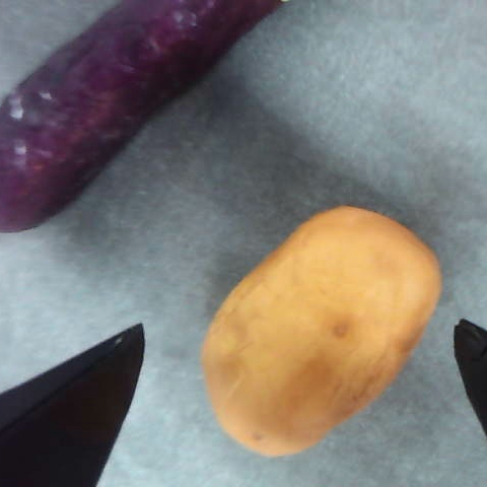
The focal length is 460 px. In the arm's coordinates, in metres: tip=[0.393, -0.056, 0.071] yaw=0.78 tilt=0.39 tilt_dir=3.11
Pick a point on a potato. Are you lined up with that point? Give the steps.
Potato: at (324, 327)
Going straight down, the gripper lands at: (300, 337)
Gap right in the picture: about 0.006 m
Gap up in the picture: about 0.004 m
Picture right, in the arm's axes = (cos(yaw), sin(yaw)) = (cos(0.78), sin(0.78)) = (0.711, 0.703)
Picture up, in the arm's axes = (-sin(yaw), cos(yaw)) = (-0.703, 0.711)
Move = gap right * picture right + gap up * picture up = 0.006 * (0.711, 0.703) + 0.004 * (-0.703, 0.711) = (0.001, 0.007) m
Goal = tip + move = (0.393, -0.056) + (0.001, 0.007) = (0.394, -0.049) m
Distance to move = sqrt(0.001^2 + 0.007^2) = 0.007 m
Lined up (within 0.02 m)? 0.007 < 0.02, so yes
